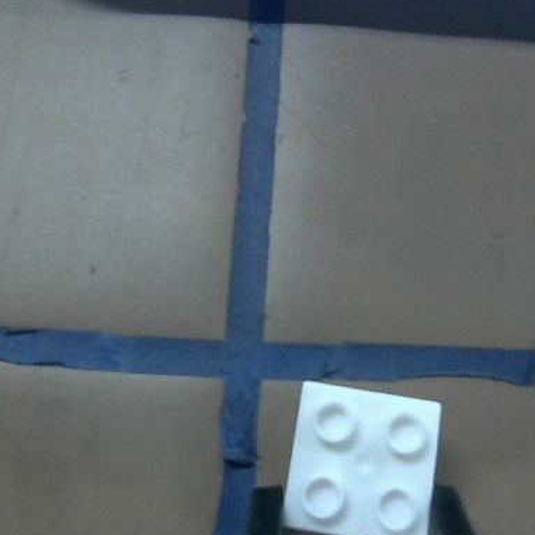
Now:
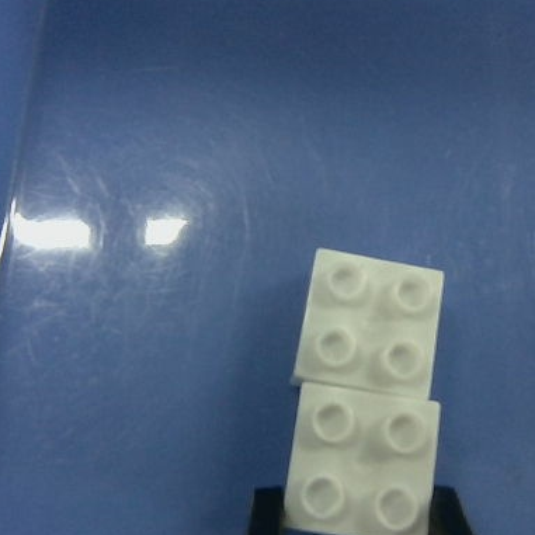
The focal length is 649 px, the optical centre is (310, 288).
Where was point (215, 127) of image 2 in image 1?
out of view
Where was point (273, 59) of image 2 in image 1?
out of view
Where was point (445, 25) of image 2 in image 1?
out of view
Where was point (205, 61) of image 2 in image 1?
out of view
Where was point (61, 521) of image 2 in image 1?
out of view
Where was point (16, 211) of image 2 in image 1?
out of view
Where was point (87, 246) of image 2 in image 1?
out of view
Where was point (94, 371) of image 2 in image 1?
out of view
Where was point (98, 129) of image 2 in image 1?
out of view
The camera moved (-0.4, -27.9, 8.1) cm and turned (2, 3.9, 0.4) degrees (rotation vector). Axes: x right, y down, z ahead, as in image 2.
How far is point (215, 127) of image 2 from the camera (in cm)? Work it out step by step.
In image 1: out of view, so can't triangulate
Depth: about 18.5 cm
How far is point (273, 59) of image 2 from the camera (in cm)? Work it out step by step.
In image 1: out of view, so can't triangulate
Depth: about 19.2 cm
